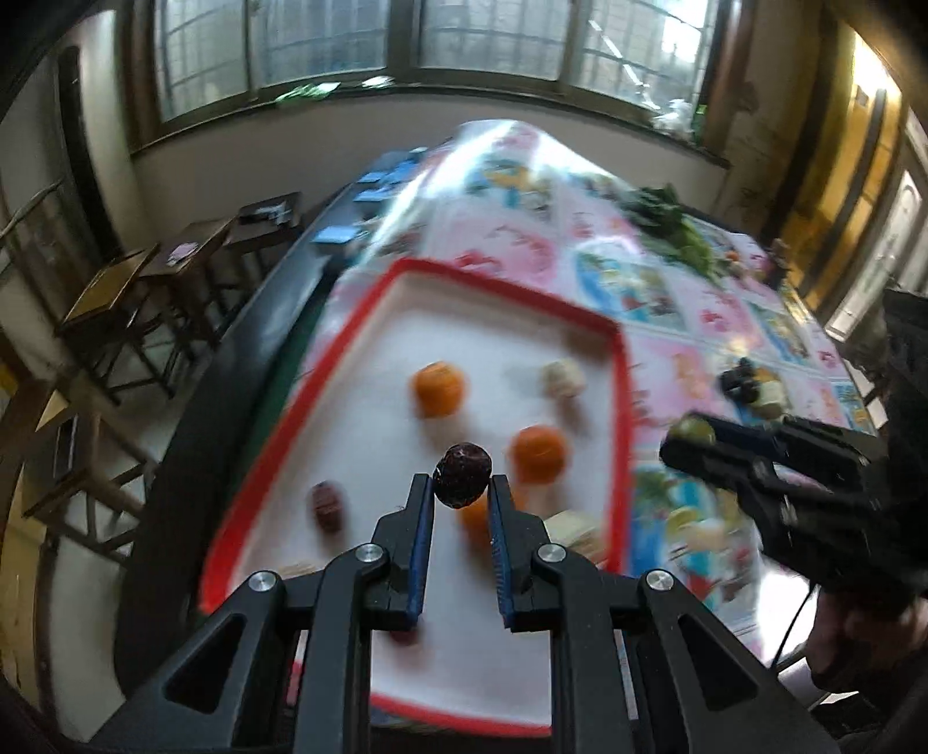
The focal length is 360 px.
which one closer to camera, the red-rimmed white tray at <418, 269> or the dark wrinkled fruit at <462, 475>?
the dark wrinkled fruit
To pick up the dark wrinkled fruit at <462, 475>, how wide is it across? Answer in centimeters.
around 1.8 centimeters
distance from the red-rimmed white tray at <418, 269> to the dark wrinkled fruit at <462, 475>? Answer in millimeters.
around 223 millimeters
